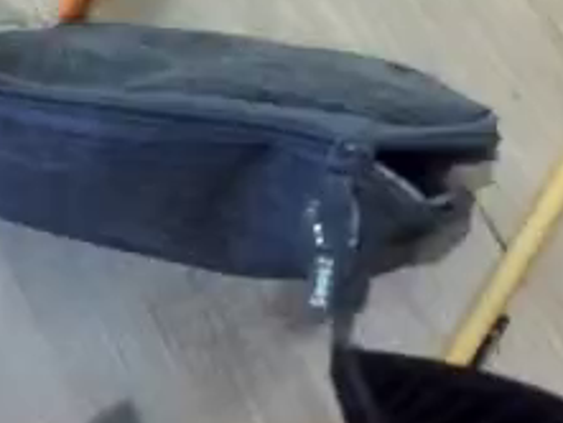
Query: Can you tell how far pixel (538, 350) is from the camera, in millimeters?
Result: 380mm
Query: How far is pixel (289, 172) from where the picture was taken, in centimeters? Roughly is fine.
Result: 32cm
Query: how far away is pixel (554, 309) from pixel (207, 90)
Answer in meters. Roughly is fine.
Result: 0.17m
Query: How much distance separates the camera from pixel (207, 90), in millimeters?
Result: 313mm
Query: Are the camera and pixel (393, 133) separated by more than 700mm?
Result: no
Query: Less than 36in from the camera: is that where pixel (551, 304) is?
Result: yes
